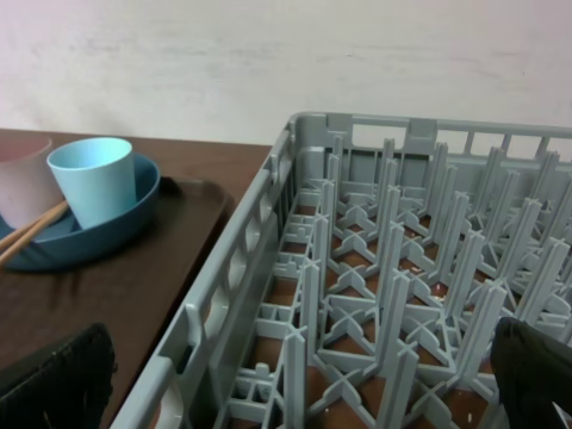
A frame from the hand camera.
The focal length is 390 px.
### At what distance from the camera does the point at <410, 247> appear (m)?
0.371 metres

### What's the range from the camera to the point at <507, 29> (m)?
0.488 metres

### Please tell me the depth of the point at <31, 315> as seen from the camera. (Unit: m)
0.318 metres

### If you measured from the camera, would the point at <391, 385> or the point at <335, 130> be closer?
the point at <391, 385>

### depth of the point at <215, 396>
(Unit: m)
0.222 metres

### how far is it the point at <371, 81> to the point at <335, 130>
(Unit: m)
0.140 metres

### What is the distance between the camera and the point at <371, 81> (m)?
0.550 metres

